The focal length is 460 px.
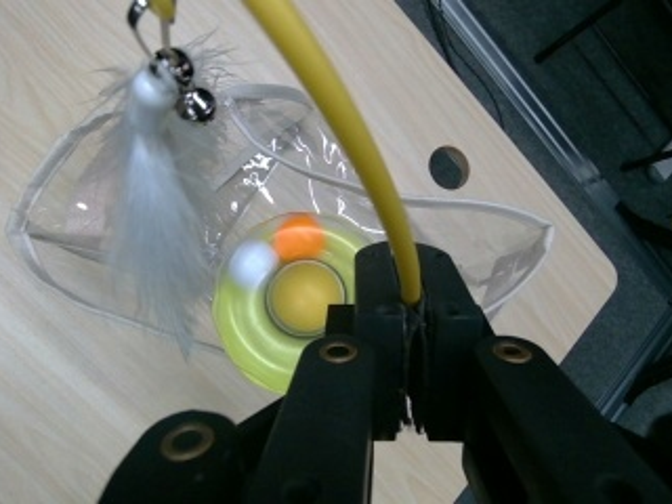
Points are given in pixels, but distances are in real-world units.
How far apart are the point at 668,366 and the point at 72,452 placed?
55.77 inches

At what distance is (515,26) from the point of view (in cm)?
129.3

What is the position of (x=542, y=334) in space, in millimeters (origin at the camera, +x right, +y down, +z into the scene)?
(235, 94, 507)

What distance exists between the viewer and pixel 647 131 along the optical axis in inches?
54.43

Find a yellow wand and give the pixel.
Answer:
[334, 103]

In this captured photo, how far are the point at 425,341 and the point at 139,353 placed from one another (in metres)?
0.38

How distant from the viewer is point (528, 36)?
1.30 metres

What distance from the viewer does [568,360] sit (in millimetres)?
1244

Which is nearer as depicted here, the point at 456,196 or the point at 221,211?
the point at 221,211

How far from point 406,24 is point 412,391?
50.3 centimetres

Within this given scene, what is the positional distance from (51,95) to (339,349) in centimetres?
44.3

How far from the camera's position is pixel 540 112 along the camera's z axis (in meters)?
1.29

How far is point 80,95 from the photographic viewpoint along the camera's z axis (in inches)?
16.31

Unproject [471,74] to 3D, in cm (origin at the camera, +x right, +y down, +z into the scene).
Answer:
(37.6, -49.3, 124.7)

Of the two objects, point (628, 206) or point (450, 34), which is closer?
point (450, 34)

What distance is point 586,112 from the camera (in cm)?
133.5

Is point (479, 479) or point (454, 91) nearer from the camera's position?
point (479, 479)

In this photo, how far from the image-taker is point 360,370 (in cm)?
6.9
